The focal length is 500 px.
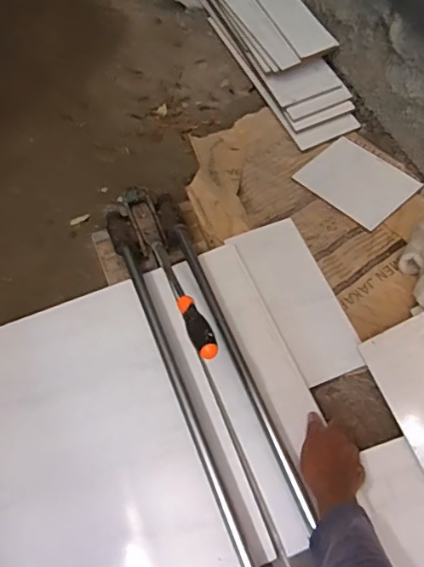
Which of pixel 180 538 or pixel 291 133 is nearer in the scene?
pixel 180 538

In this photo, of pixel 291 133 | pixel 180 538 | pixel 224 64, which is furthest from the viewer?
pixel 224 64

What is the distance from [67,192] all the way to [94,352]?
43.1cm

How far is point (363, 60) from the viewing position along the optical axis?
105.3 cm

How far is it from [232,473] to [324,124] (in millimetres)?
761

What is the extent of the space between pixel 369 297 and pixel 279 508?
15.66 inches

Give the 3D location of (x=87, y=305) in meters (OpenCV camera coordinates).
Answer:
(-0.211, 0.039, 0.868)

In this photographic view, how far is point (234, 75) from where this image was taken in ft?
4.098

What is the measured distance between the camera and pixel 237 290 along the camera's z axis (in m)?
0.873

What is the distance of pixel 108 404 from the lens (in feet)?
2.578

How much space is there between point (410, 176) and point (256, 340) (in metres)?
0.495

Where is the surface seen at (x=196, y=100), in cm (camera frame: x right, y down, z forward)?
(-3.6, -43.0, 121.7)

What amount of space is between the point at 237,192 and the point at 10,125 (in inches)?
22.35

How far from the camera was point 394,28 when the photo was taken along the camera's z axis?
87.7cm

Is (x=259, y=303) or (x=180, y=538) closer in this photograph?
(x=180, y=538)

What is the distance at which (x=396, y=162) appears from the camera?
1050 mm

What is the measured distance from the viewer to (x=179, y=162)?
1102 millimetres

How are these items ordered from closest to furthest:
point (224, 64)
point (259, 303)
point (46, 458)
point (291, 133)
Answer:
point (46, 458) → point (259, 303) → point (291, 133) → point (224, 64)

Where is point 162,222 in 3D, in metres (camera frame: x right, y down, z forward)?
(-0.087, -0.105, 0.898)

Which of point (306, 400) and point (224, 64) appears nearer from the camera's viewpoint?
point (306, 400)

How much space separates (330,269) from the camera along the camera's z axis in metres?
0.932

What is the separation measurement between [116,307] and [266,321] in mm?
253

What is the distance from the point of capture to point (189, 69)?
1265 millimetres
